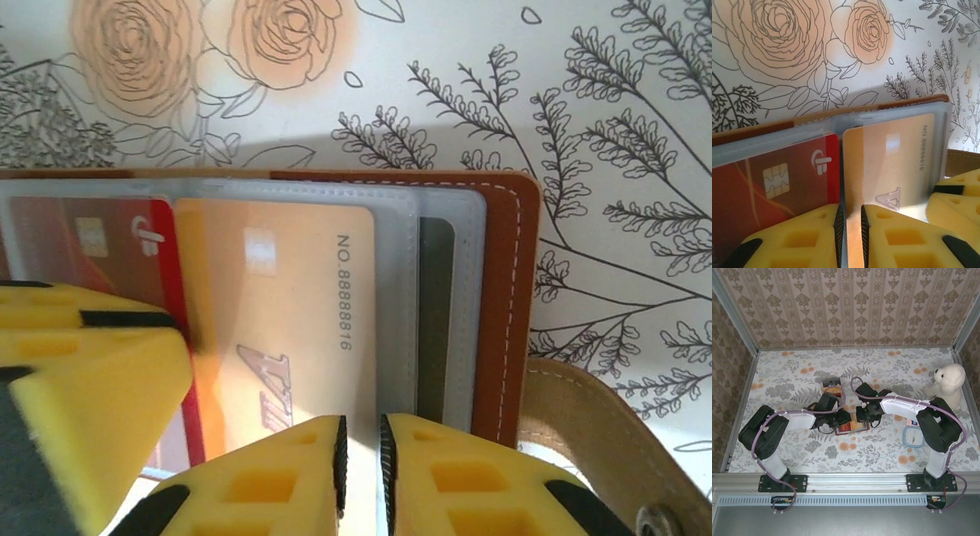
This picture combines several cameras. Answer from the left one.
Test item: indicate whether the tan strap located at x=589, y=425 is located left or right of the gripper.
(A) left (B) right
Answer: (B) right
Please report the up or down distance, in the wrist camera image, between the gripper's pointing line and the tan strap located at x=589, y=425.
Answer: 0.6 centimeters up
